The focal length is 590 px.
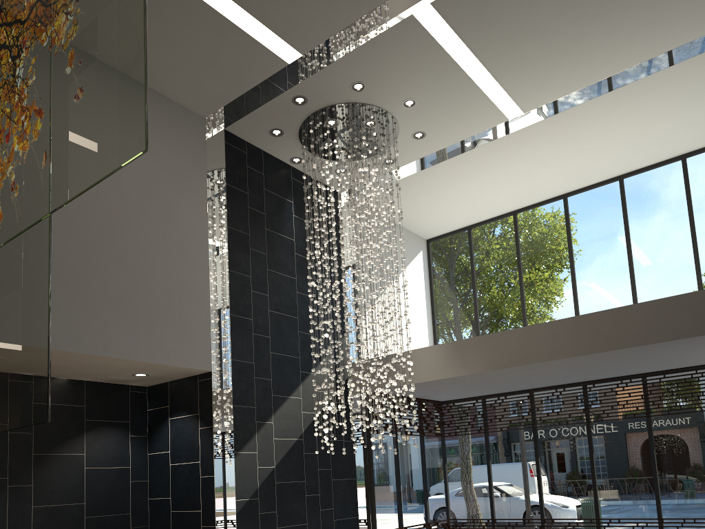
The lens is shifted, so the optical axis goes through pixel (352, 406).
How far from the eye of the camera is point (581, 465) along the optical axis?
936 cm

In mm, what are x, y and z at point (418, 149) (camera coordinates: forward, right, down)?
(8190, 917, -3559)

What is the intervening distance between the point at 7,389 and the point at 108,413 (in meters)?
5.84

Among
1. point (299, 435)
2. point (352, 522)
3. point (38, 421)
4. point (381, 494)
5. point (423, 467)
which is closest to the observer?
point (38, 421)

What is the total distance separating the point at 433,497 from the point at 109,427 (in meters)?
5.62

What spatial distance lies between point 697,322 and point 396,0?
14.8ft

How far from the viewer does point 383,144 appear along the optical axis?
24.4 feet

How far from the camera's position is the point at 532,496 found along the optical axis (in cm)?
981

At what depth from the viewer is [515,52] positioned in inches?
252

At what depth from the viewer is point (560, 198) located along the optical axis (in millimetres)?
9811

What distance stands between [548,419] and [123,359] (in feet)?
21.7

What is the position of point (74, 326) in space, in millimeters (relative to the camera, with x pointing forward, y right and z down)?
(5624, -2638, -761)

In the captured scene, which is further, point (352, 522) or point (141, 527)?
point (352, 522)

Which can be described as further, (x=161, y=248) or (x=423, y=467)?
(x=423, y=467)

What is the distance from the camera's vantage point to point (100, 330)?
5836 mm

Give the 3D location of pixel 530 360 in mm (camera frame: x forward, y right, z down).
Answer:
(7571, 2270, -594)

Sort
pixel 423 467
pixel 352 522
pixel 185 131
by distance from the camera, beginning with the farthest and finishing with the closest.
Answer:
pixel 423 467, pixel 352 522, pixel 185 131

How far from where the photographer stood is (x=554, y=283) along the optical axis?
980 cm

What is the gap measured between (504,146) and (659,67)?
2040 millimetres

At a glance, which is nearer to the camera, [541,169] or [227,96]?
[227,96]

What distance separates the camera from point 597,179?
30.7 ft

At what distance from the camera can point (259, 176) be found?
7884mm

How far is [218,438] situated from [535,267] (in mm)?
6243
